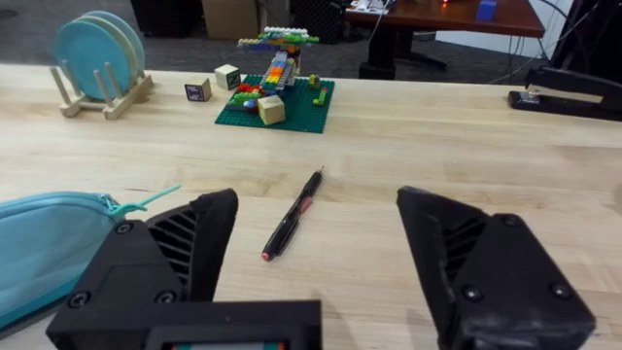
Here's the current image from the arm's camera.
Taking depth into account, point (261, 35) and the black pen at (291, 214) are 30.4 centimeters apart.
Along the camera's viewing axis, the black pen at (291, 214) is 37.8 centimeters out.
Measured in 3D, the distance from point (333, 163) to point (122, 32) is 37.9 centimeters.
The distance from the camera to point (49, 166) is 44.6 centimeters.
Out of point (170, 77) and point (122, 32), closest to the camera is point (122, 32).
